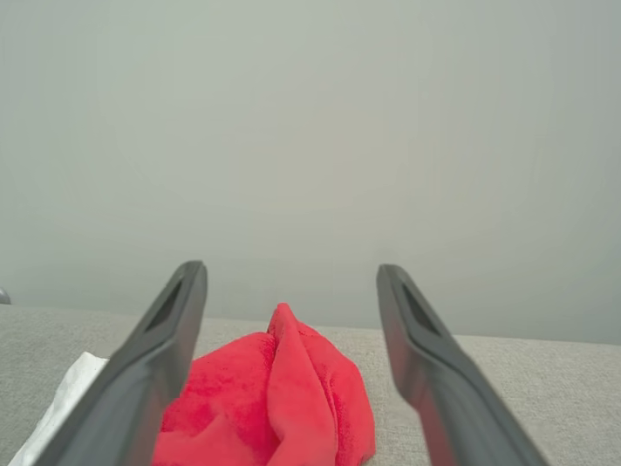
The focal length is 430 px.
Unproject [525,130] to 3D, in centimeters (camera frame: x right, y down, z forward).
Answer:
(27.4, -13.1, 56.9)

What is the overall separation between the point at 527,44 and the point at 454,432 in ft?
1.910

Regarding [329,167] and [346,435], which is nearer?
[346,435]

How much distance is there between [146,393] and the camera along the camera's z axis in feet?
0.235

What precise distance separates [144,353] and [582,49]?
62.1cm

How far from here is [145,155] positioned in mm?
646

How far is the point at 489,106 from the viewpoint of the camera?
0.563 meters

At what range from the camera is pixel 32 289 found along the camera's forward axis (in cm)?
77.2

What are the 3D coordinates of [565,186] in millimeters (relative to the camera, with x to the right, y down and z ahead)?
(336, -61, 589)

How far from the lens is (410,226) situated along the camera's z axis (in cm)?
63.4

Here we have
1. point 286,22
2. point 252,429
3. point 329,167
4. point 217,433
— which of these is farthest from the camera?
point 329,167

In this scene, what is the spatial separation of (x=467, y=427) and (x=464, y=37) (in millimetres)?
565

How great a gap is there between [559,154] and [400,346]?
0.586m

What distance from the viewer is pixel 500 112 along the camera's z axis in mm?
565

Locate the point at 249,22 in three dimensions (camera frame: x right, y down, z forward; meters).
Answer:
(-0.082, -0.278, 0.558)

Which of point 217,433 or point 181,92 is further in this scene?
point 181,92

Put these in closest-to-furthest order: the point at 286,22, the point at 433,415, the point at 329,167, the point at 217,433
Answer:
1. the point at 433,415
2. the point at 217,433
3. the point at 286,22
4. the point at 329,167

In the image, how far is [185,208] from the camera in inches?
26.31

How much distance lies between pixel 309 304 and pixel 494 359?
0.335 m

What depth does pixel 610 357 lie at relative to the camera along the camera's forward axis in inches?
16.92

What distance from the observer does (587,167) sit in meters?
0.576

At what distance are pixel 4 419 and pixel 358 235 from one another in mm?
480

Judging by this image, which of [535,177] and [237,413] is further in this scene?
[535,177]
